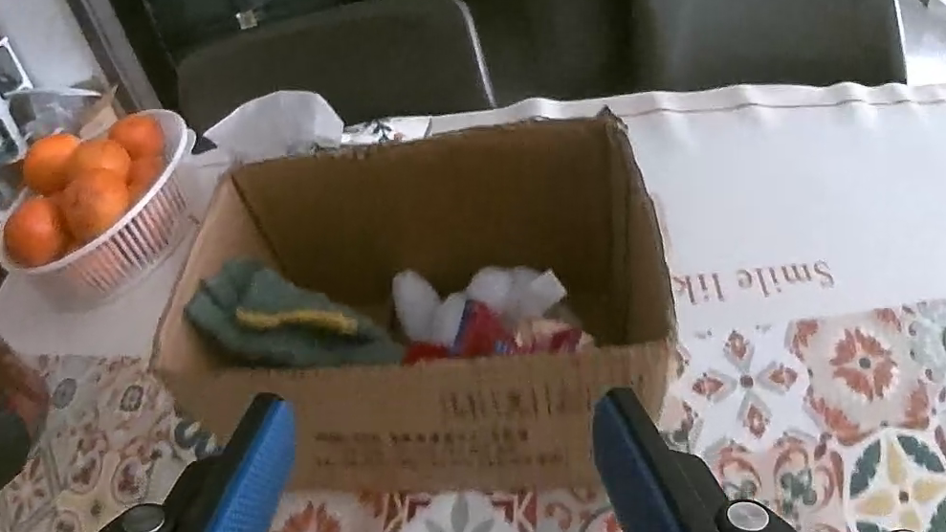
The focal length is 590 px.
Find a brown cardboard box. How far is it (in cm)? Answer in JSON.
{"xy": [540, 195], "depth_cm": 34.2}
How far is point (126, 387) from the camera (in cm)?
44.0
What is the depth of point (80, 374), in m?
0.462
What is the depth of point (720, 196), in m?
0.453
